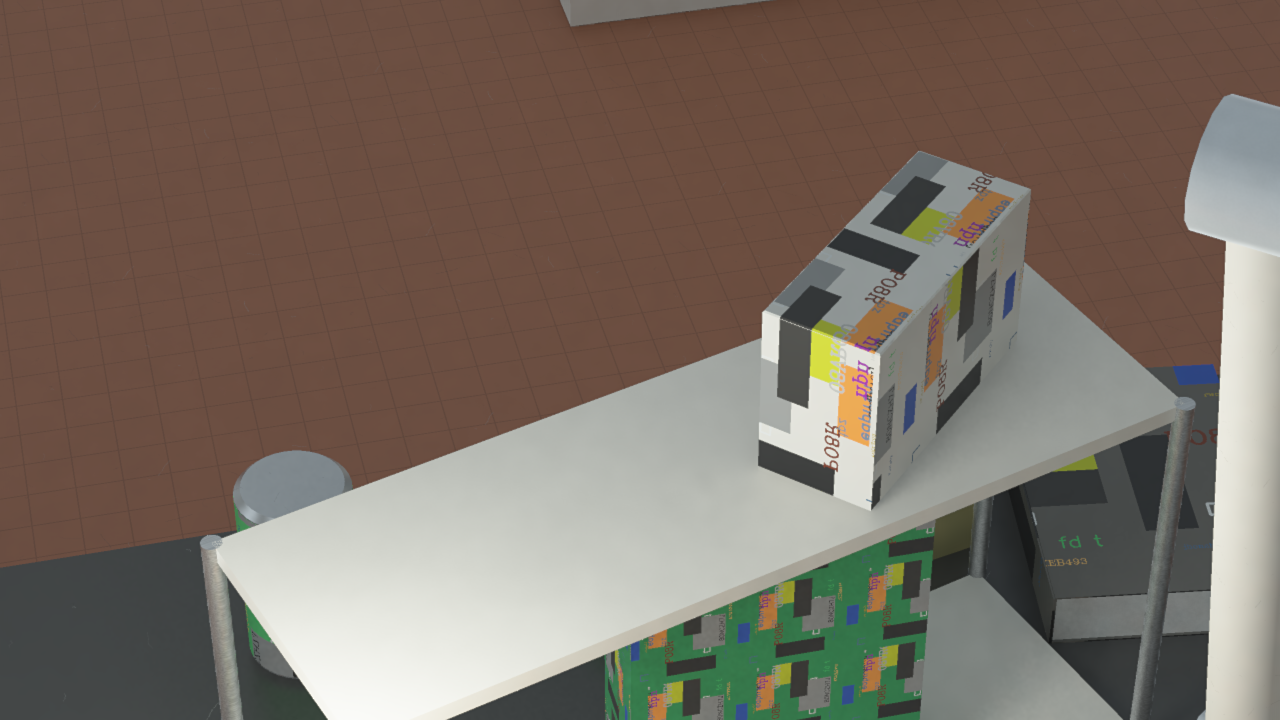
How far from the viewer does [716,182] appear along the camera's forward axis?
3374mm

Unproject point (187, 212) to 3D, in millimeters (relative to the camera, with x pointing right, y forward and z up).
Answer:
(-488, 3331, 159)

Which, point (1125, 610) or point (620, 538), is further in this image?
point (1125, 610)

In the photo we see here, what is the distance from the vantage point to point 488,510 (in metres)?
1.50

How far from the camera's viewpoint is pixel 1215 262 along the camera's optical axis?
3260 millimetres

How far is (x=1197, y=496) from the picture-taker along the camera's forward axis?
1.83 metres

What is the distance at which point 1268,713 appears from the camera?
1.41 m

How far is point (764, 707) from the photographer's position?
161.9 centimetres

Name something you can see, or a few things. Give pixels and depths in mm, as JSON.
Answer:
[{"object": "box", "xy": [891, 328], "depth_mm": 1458}]

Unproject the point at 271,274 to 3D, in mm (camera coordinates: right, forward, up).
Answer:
(-387, 3245, 90)

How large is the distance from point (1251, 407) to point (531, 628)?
37.5 centimetres

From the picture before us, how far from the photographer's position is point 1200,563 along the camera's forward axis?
1.79 m

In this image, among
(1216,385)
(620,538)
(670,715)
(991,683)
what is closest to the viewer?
(620,538)

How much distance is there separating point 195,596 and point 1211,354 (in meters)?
1.57

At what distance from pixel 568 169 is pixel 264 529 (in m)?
1.92

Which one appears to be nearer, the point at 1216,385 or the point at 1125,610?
the point at 1125,610

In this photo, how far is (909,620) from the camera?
1604 mm

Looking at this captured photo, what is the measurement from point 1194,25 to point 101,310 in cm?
132.2
